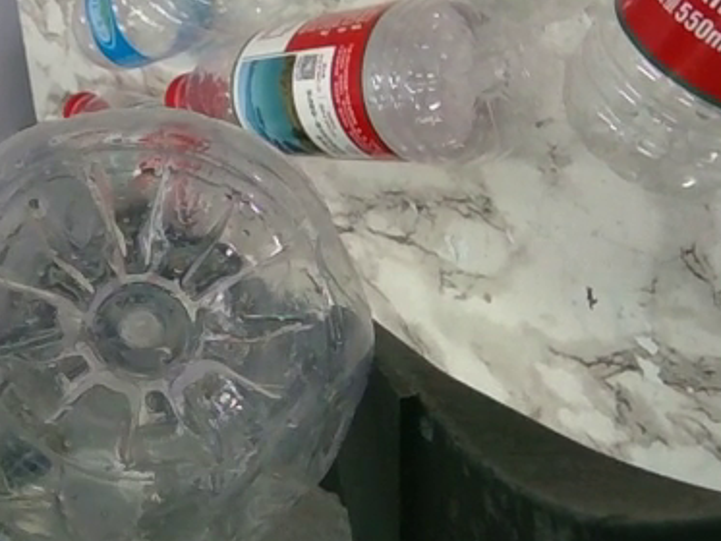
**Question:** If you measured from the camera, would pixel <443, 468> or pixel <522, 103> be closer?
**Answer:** pixel <443, 468>

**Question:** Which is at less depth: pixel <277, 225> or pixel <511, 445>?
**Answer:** pixel <511, 445>

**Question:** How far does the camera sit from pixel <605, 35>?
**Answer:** 24.1 centimeters

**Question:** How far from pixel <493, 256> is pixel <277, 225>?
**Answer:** 27.1 centimeters

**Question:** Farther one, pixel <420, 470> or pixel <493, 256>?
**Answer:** pixel <493, 256>

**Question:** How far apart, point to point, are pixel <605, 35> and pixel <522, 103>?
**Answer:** 10.2 centimeters

